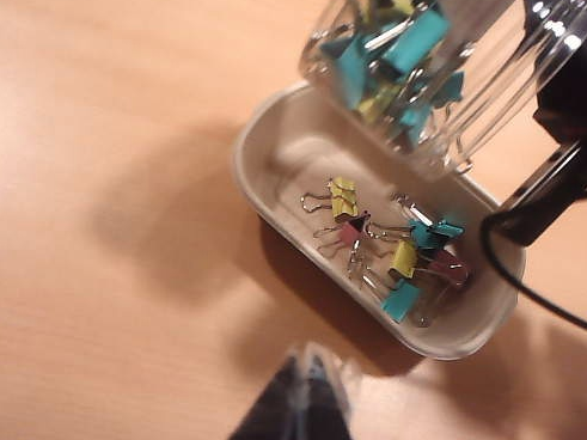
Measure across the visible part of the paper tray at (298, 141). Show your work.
Real span ≈ 18.9 cm
Edges: (263, 105), (504, 321)
Span in the image = sqrt((504 - 263)^2 + (321 - 105)^2) = 324 px
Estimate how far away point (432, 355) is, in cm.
29.3
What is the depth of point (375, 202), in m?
0.378
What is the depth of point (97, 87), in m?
0.363
